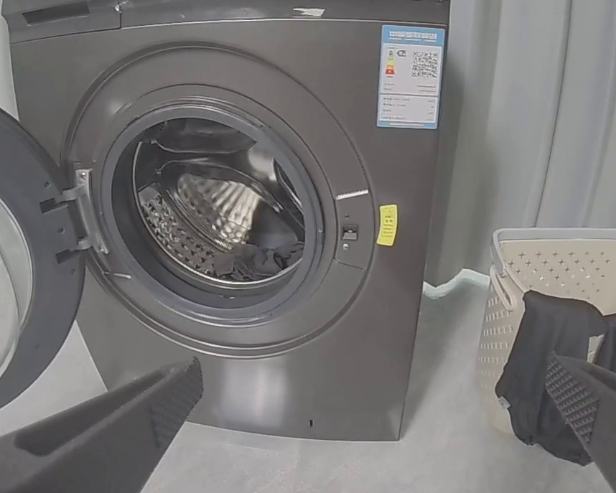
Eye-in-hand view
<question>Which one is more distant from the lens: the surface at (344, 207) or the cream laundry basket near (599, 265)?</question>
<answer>The cream laundry basket near (599, 265)</answer>
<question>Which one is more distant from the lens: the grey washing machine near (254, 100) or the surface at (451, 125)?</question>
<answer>The surface at (451, 125)</answer>
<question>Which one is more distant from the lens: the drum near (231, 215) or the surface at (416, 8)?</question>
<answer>The drum near (231, 215)</answer>
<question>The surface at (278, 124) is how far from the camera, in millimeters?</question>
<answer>415 mm</answer>
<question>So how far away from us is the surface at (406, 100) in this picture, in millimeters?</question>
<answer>367 mm</answer>
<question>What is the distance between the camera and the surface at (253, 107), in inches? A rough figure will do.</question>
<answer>16 in</answer>
